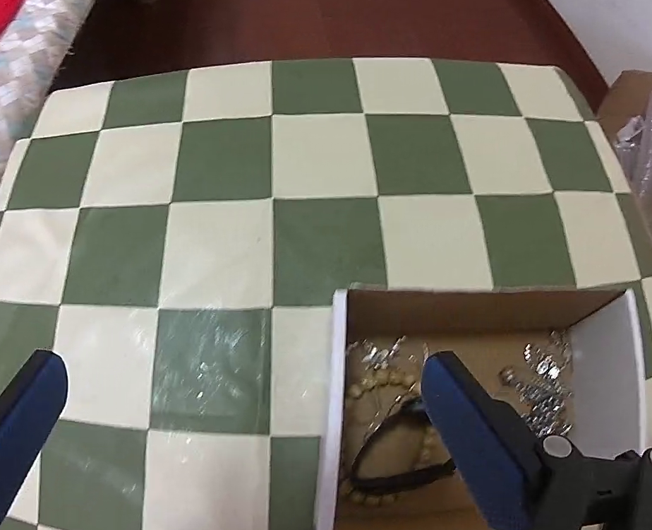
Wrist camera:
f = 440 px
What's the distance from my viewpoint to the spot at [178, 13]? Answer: 1059 mm
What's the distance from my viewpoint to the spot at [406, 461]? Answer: 239 mm
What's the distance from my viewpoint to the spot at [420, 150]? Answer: 328 mm
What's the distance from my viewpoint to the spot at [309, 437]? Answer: 243 mm
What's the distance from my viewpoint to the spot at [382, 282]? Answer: 284 mm
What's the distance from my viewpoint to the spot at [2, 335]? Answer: 247 mm
